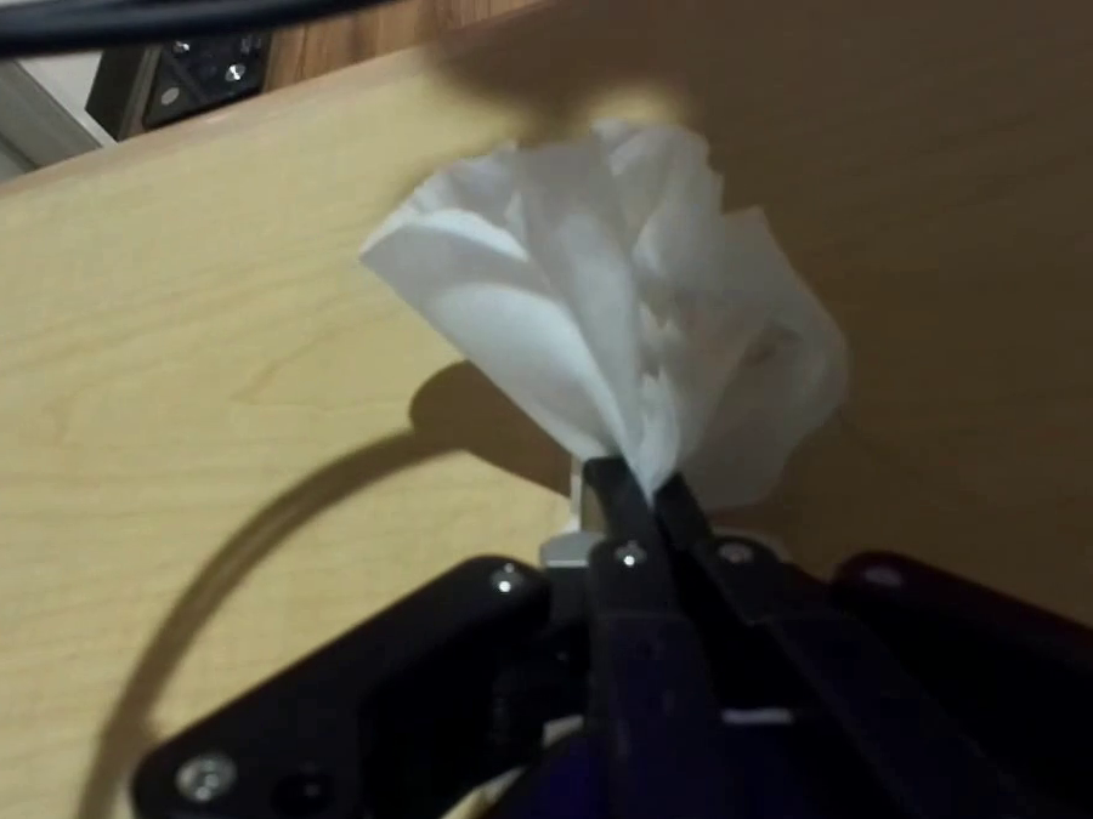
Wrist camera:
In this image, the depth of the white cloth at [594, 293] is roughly 15 cm.
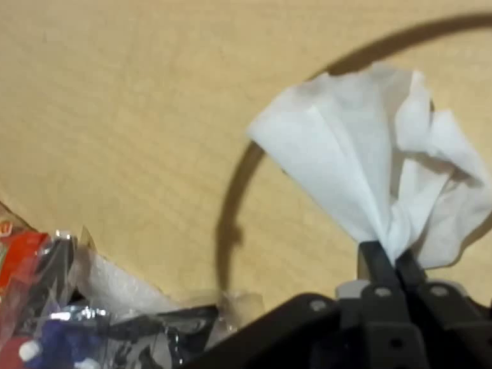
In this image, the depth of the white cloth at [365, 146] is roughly 15 cm.
